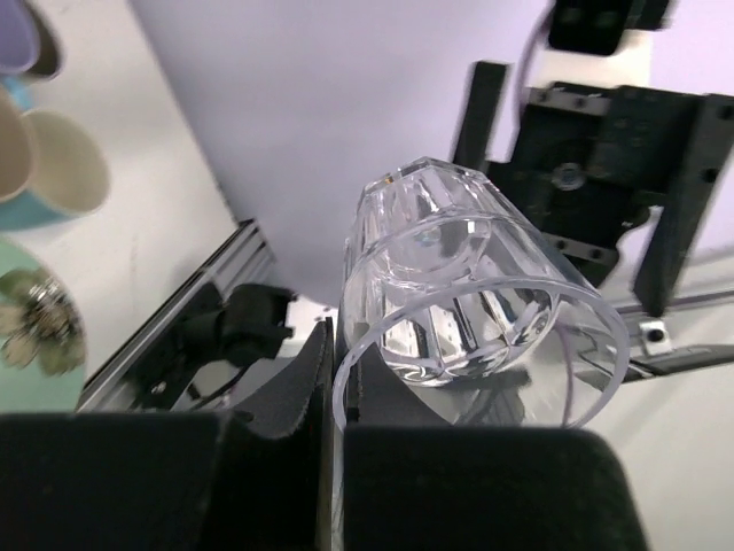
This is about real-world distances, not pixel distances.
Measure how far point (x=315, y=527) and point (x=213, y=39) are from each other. 724 mm
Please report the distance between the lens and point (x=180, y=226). 615 mm
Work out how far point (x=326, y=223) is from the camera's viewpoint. 778 mm
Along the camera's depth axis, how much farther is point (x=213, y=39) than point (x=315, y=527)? 575 mm
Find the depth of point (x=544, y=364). 146 mm
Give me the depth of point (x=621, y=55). 241 mm
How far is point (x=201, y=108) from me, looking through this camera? 700 mm
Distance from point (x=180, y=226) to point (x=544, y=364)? 572 mm
